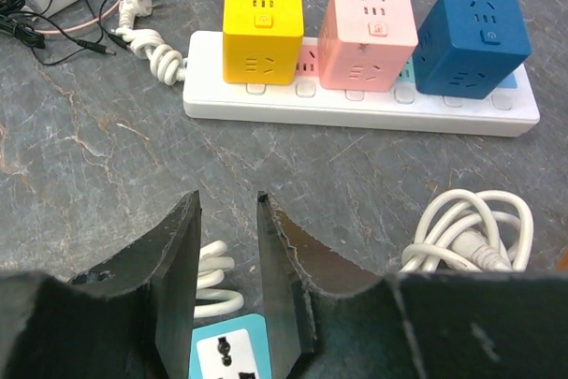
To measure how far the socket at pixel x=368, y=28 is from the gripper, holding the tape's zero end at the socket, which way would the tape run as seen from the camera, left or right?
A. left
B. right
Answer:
A
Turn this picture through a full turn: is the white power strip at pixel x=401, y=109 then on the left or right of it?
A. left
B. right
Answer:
B
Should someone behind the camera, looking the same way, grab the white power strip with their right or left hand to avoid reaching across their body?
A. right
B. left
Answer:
A
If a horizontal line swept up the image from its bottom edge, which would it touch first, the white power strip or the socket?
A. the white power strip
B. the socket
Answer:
A
